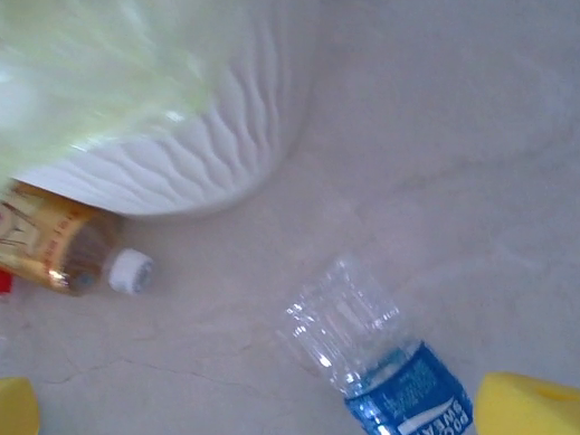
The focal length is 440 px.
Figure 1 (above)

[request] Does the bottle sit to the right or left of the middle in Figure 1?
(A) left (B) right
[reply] (B) right
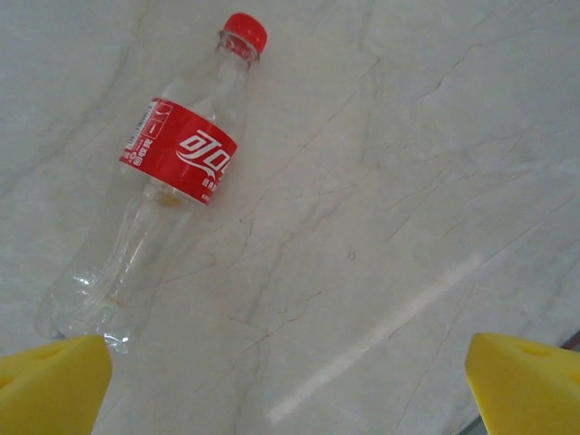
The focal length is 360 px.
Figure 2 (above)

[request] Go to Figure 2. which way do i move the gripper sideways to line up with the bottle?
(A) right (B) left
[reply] (B) left
